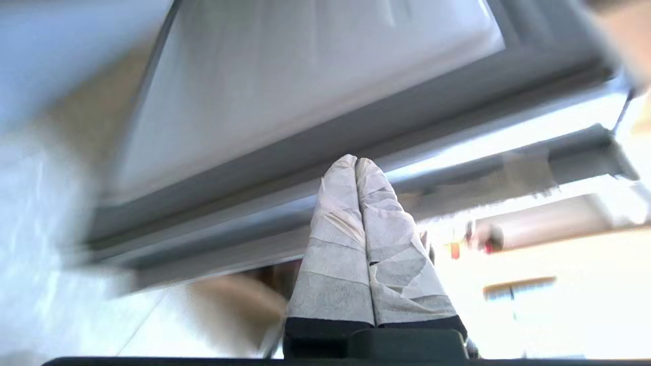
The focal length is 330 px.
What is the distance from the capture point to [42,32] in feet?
1.407

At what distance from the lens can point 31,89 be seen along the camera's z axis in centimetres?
57.3

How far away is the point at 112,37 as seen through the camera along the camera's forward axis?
0.618m

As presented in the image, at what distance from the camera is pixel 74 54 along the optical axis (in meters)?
0.565

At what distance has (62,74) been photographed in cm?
61.1

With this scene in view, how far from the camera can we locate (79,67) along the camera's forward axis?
642 mm

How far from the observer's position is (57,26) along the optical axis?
434mm

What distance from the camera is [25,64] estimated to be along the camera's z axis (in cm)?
47.4

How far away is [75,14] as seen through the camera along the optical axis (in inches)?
17.29
